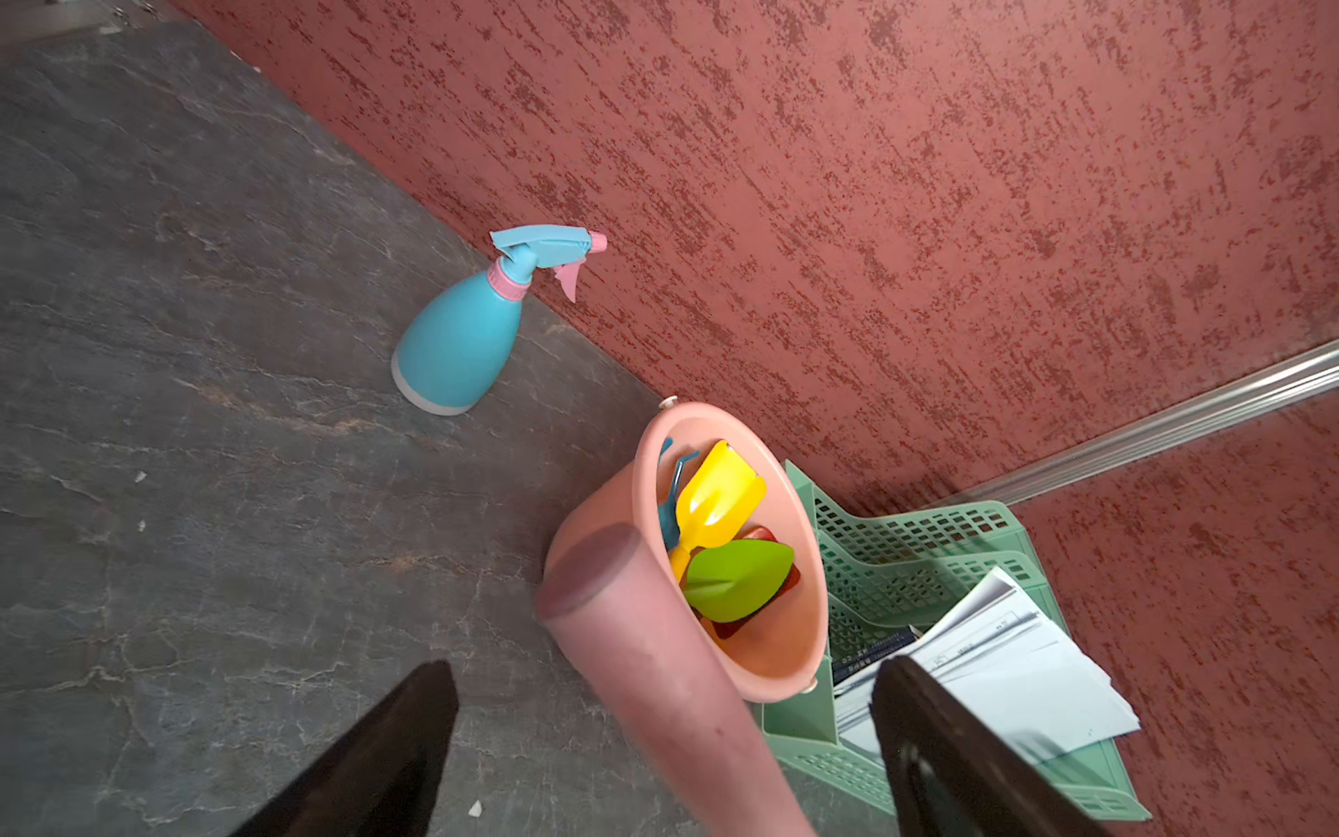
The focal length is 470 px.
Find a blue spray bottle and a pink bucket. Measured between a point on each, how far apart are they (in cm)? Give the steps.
Blue spray bottle: at (453, 350), depth ~ 38.2 cm
Pink bucket: at (769, 658), depth ~ 36.9 cm
Gap in the image plane ~ 34.0 cm
Depth gap = 38.2 - 36.9 = 1.3 cm
Total distance = sqrt(gap in the image plane**2 + depth gap**2) = sqrt(34.0**2 + 1.3**2) = 34.0 cm
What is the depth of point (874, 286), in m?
0.57
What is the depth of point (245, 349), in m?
0.35
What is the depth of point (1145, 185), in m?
0.46
